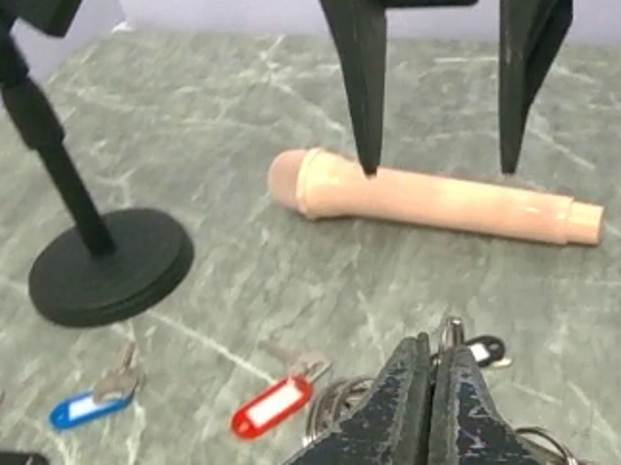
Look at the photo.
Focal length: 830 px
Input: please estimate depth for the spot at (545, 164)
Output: 23.7in
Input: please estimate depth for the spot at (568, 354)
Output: 18.0in
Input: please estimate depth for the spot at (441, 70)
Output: 29.4in
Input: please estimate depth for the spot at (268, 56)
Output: 32.8in
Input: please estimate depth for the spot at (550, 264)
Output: 20.4in
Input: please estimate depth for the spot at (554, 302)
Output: 19.3in
